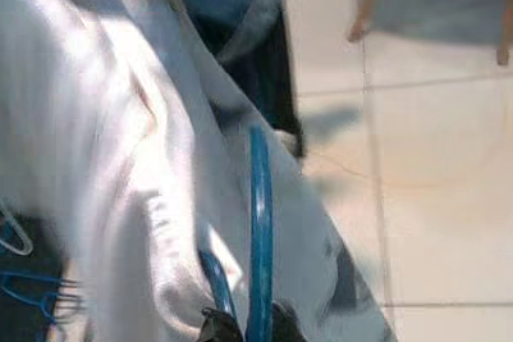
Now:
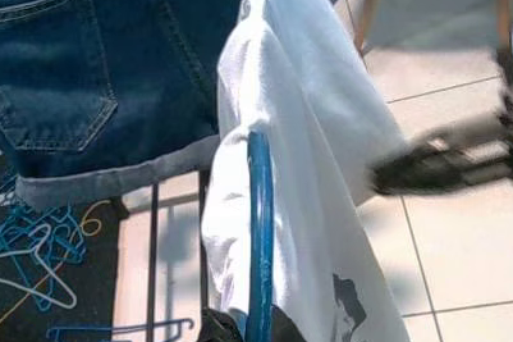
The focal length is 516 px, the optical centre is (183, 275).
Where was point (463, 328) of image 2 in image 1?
[420, 324]
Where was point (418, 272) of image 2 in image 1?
[381, 260]
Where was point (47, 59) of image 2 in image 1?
out of view
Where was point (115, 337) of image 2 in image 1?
[62, 290]
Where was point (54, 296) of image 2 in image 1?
[7, 240]
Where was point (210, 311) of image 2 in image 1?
on the gripper
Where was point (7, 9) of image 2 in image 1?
out of view
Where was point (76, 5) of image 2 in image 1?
out of view
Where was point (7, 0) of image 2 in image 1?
out of view
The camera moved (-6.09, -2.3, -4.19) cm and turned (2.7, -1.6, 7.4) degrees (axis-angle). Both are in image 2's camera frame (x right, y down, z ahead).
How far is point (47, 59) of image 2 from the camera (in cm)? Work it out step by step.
Match in image 1: out of view, so can't triangulate
Depth ~ 43.4 cm
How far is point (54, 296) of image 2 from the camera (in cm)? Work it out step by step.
Match in image 1: (7, 240)
Lens distortion: small
Without the rotation = (7, 240) rotated by (-2.7, 1.6, -7.4) degrees = (22, 286)
Disparity in x = 22 - 54 = -32 px
Pixels from centre = 22 - 183 = -161 px
Depth = (focal length * move right - pixels from centre * move ahead) / disparity = (516 * (-6.09) - (-161) * (-4.19)) / (-32) = (-3142.44 - 674.59) / (-32) = -3817.03 / (-32) = 119.3 cm
